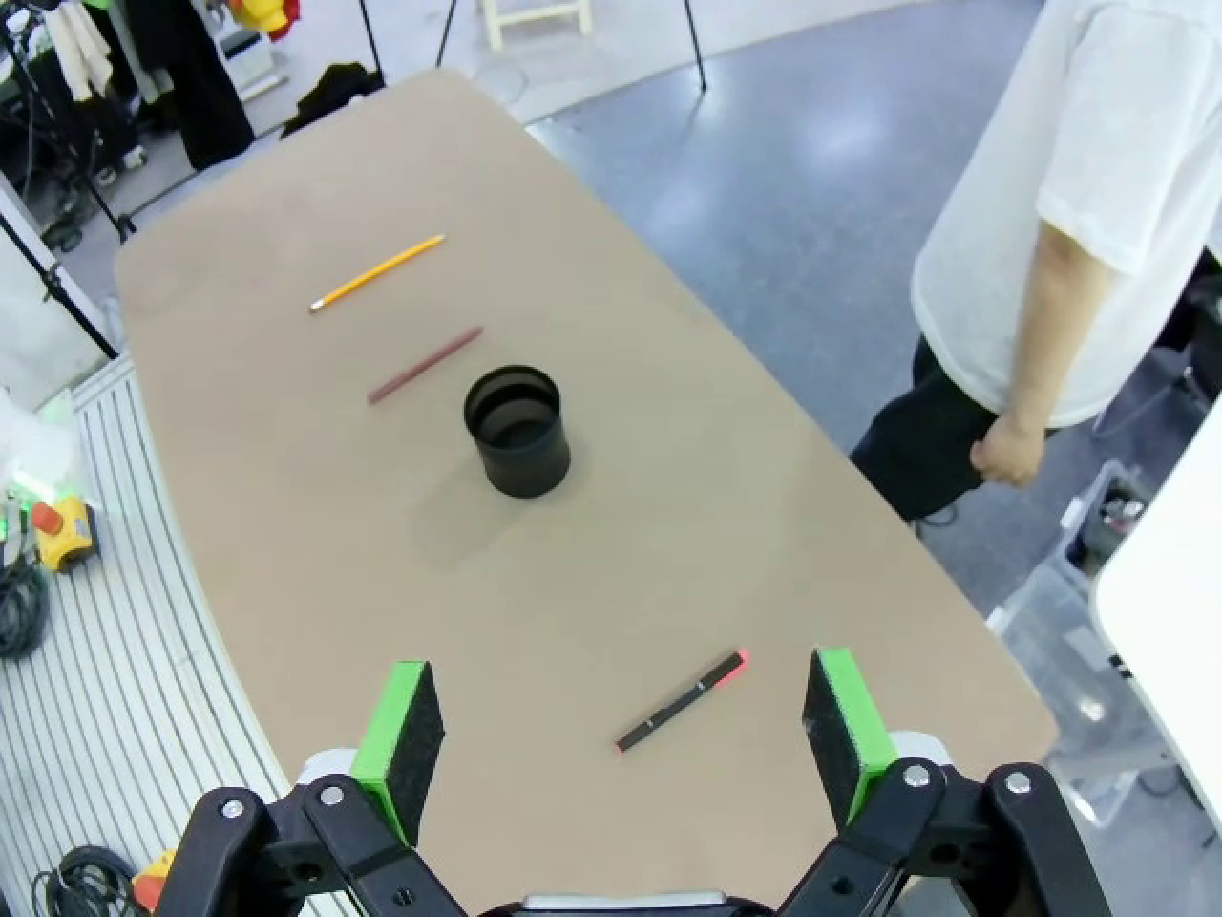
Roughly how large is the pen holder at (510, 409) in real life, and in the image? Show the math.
Actual size ≈ 12.1 cm
Opposite edges: (504, 366), (528, 498)
Apparent size = √((528 − 504)² + (498 − 366)²) = 134 px
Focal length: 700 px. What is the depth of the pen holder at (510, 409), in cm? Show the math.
Depth = focal length × actual size ÷ apparent size = 700 × 12.1 ÷ 134 = 63.2 cm
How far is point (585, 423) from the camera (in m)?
0.671
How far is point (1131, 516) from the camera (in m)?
1.341
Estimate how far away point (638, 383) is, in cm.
68.7
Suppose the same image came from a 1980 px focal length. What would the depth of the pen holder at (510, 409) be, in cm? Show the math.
Depth = focal length × actual size ÷ apparent size = 1980 × 12.1 ÷ 134 = 178.8 cm
